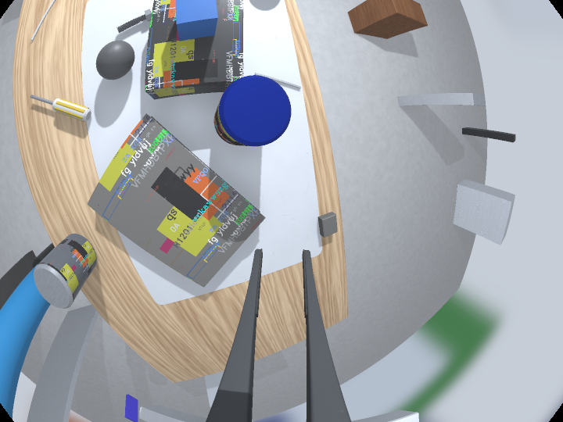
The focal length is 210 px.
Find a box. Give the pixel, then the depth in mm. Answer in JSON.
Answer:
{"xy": [193, 55], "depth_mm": 188}

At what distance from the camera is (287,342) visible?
1.566 ft

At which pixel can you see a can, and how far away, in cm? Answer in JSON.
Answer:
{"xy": [252, 112], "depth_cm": 18.7}

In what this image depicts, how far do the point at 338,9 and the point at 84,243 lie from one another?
1.910m

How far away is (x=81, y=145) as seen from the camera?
204 mm

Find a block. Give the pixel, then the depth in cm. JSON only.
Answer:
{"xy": [328, 224], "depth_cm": 37.6}

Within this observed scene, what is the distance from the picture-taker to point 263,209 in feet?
1.119

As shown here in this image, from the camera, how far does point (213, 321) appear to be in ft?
1.236

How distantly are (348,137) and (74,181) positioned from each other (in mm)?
1504

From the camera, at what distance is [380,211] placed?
173.5 centimetres

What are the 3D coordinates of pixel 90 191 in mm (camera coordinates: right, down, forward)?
(-291, -29, 230)

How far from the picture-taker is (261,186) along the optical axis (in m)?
0.329

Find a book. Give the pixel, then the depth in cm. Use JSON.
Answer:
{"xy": [173, 203], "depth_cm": 25.9}

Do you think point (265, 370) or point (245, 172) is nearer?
point (245, 172)

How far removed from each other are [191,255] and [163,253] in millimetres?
43

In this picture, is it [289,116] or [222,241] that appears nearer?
[289,116]

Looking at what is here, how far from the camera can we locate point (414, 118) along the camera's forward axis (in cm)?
158.1

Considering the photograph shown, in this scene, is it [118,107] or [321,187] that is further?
[321,187]

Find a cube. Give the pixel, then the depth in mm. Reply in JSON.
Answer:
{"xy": [195, 18], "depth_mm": 140}

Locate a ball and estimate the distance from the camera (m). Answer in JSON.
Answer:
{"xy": [115, 59], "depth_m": 0.153}

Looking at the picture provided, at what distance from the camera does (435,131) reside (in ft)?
5.736

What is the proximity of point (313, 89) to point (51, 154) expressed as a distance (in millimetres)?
447

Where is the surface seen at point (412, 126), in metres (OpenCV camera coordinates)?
(1.216, -0.780, 1.602)
